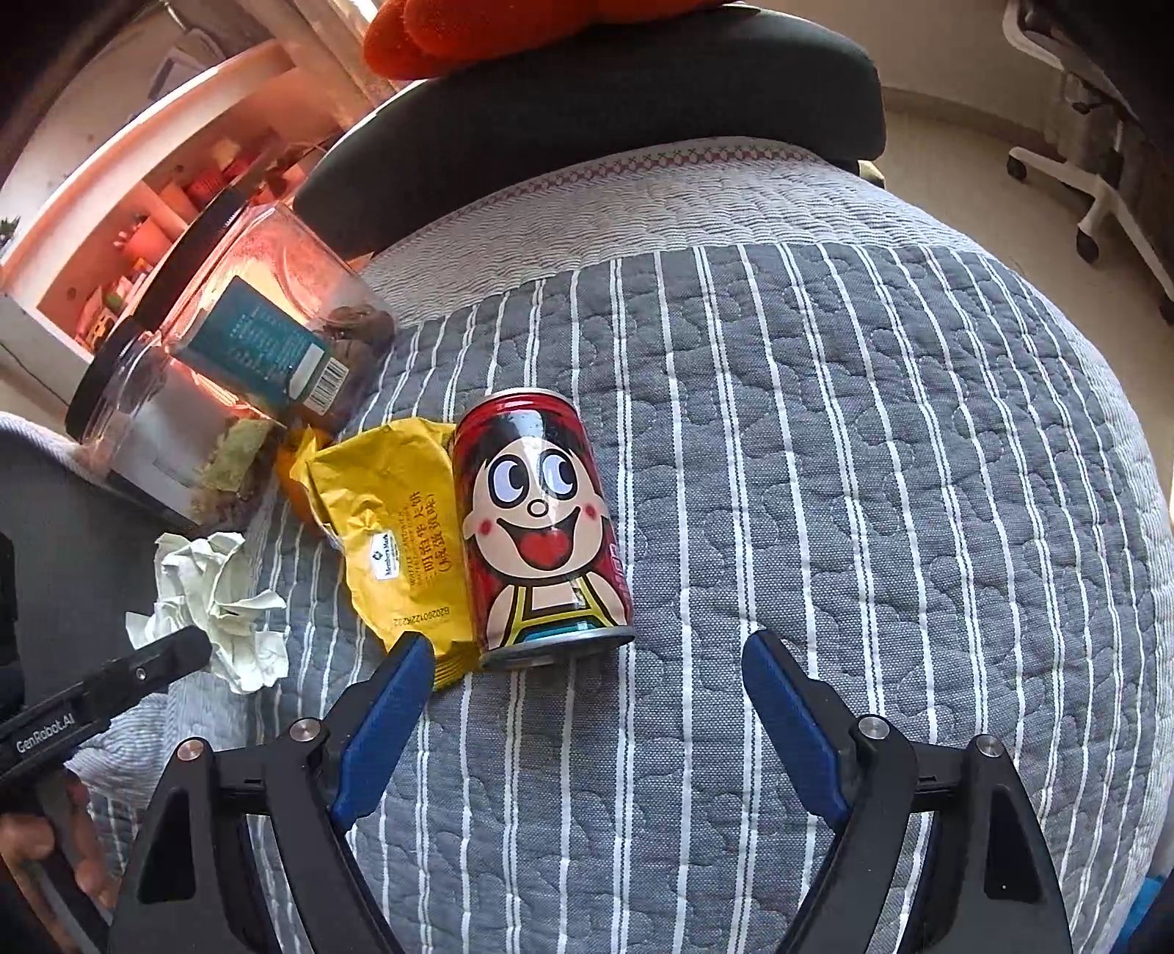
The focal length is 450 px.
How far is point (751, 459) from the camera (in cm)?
16.2
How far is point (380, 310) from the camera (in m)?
0.242
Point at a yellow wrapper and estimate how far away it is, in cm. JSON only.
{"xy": [381, 494], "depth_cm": 18.7}
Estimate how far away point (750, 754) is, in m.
0.126
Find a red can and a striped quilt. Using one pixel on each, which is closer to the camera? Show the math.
Red can: at (548, 591), depth ≈ 12.1 cm
Striped quilt: at (853, 439), depth ≈ 15.0 cm
Depths: 12.1 < 15.0
Closer: red can
